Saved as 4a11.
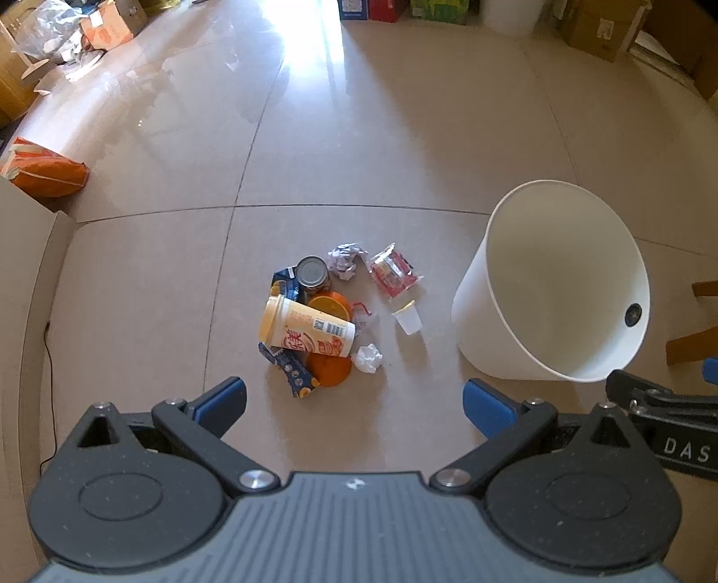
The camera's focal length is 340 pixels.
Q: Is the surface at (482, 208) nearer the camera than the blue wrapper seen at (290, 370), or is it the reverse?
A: The blue wrapper seen at (290, 370)
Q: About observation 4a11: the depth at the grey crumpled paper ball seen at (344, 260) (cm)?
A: Roughly 56.0 cm
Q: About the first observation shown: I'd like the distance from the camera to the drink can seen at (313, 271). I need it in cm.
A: Roughly 50.0 cm
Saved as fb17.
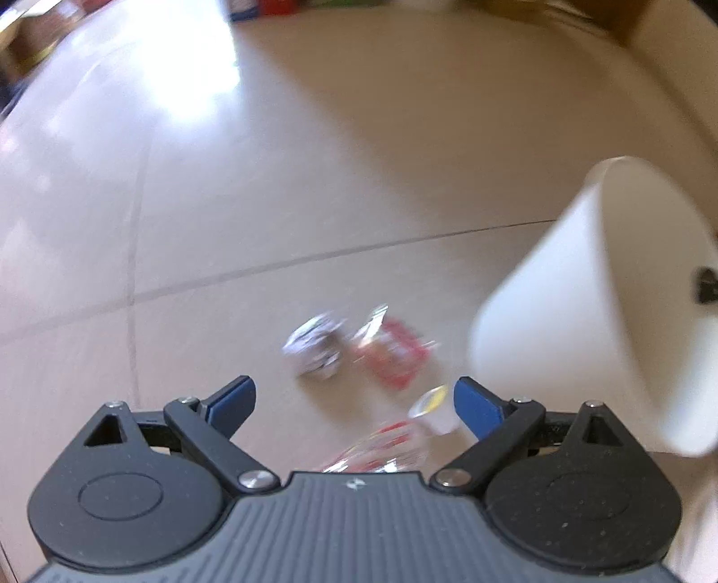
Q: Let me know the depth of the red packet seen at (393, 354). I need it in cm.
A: Roughly 39.3 cm
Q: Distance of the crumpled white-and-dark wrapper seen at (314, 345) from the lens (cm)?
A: Roughly 38.0 cm
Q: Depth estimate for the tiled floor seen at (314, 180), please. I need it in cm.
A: Roughly 48.3 cm
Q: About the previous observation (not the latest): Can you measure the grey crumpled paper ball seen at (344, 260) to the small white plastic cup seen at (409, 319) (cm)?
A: Roughly 14.6 cm
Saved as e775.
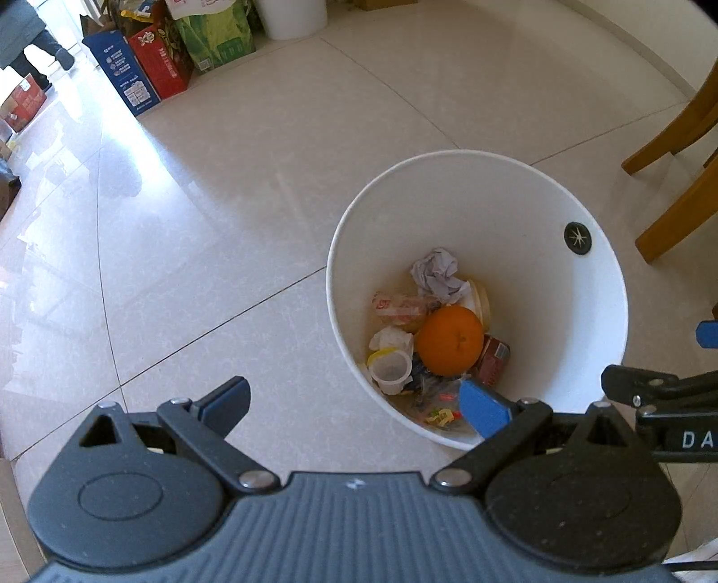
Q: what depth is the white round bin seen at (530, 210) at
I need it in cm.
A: Roughly 27.9 cm
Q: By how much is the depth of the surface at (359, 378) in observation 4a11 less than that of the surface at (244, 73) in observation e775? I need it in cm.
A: 22.9 cm
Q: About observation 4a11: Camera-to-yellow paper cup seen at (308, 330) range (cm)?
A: Roughly 45.7 cm
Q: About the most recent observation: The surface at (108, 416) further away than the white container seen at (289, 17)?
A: No
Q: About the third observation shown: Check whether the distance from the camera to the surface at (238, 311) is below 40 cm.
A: No
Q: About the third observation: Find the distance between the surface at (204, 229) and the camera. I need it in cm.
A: Roughly 62.0 cm
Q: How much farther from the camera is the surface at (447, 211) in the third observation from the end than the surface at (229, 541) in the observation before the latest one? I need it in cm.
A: 56.6 cm
